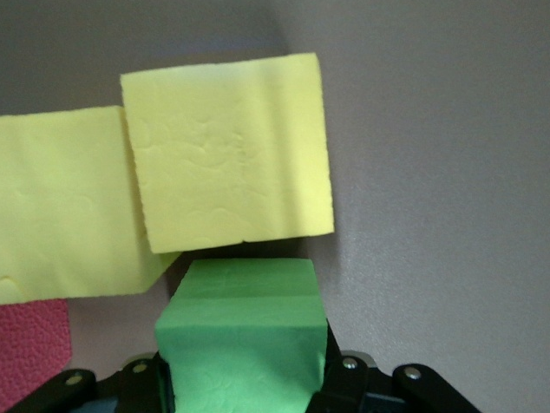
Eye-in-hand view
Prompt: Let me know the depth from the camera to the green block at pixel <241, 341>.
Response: 110 millimetres

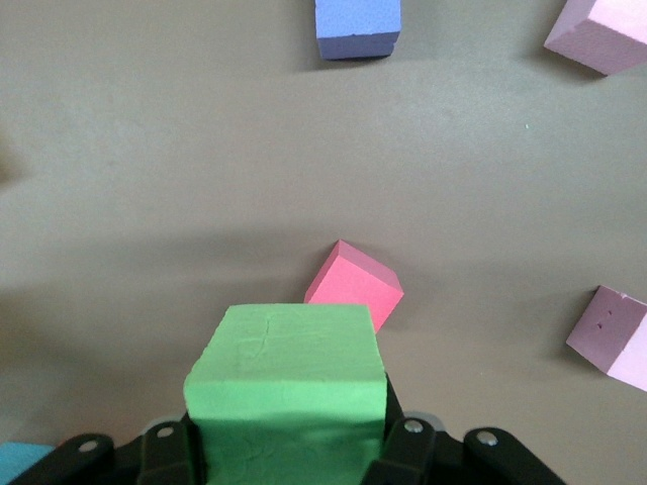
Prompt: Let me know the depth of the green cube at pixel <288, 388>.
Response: 112 millimetres

